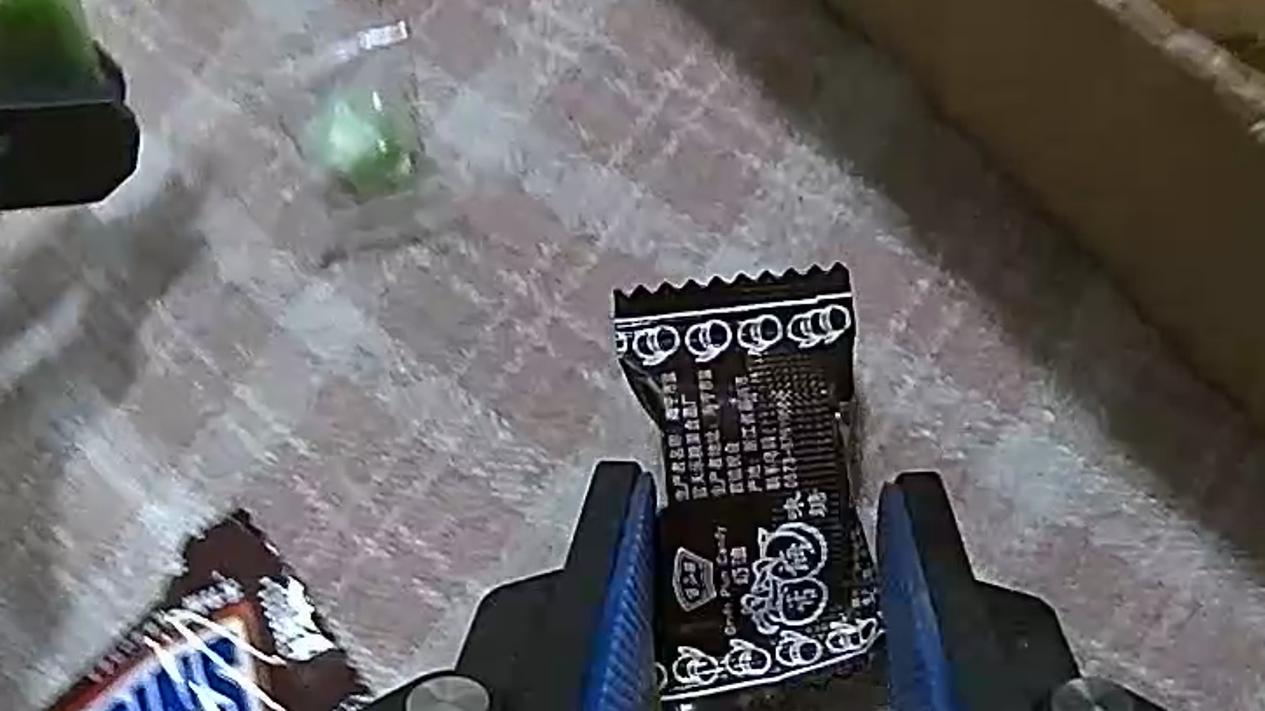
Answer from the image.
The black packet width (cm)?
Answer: 2.2
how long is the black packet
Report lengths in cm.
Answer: 4.8
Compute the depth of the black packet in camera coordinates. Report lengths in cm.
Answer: 11.7
